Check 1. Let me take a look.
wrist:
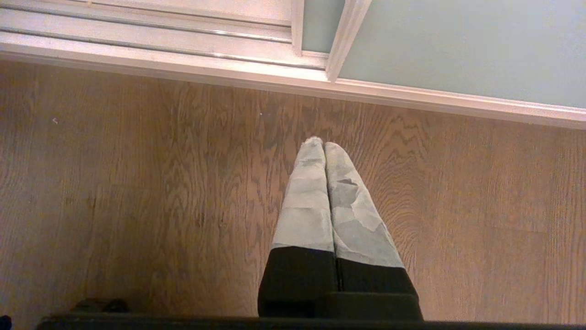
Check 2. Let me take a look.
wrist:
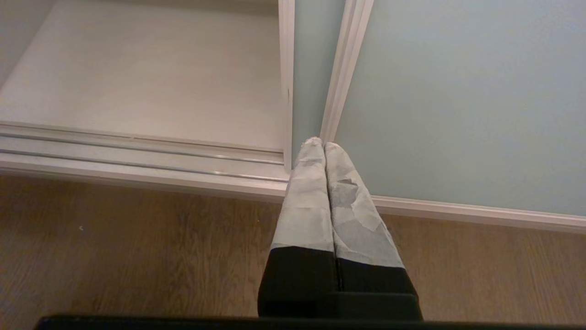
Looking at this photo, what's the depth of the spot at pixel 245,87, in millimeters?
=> Around 764 millimetres
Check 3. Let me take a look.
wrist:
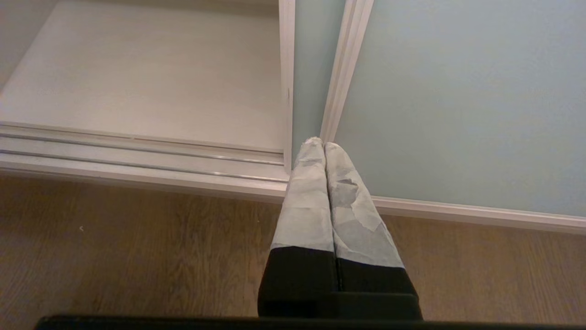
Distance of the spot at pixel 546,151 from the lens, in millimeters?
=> Around 427 millimetres
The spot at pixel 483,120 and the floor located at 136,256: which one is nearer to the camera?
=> The spot at pixel 483,120
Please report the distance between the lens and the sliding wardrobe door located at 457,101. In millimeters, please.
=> Around 338 millimetres
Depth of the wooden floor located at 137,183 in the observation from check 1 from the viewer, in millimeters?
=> Around 586 millimetres
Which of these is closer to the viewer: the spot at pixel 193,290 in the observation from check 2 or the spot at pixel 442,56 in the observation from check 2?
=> The spot at pixel 442,56 in the observation from check 2
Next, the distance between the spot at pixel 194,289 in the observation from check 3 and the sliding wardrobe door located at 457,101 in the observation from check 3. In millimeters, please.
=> Around 616 millimetres
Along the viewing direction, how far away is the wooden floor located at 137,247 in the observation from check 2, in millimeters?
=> Around 670 millimetres
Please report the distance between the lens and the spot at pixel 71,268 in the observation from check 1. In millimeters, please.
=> Around 579 millimetres
